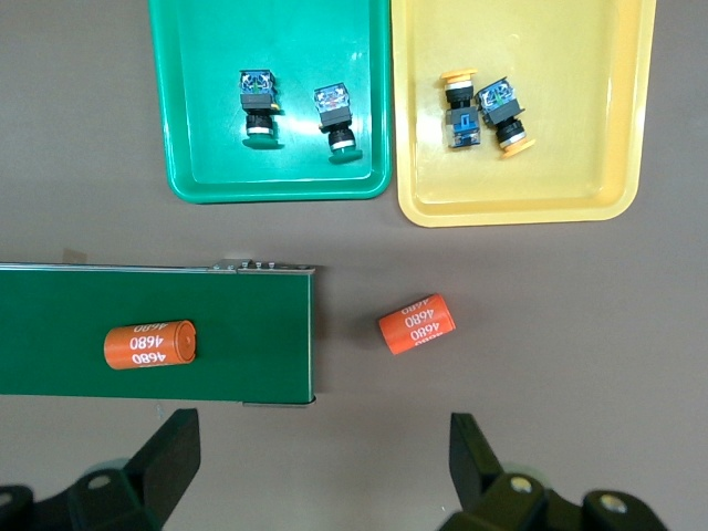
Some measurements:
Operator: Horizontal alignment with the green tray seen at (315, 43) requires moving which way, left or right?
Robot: Left
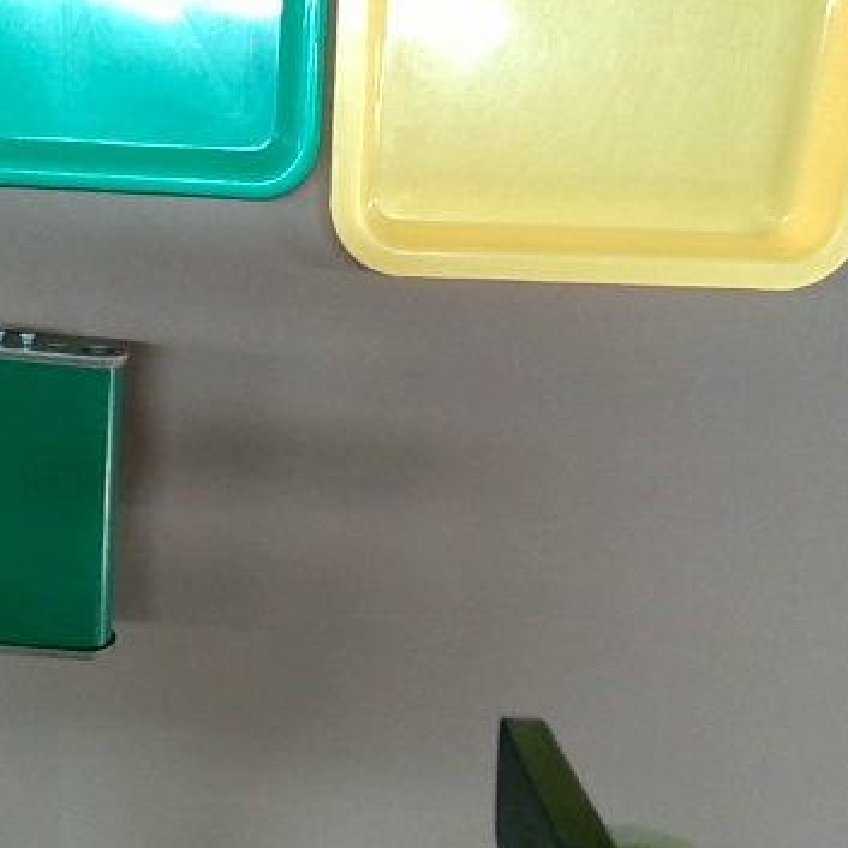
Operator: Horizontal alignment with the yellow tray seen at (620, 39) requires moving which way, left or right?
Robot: Right
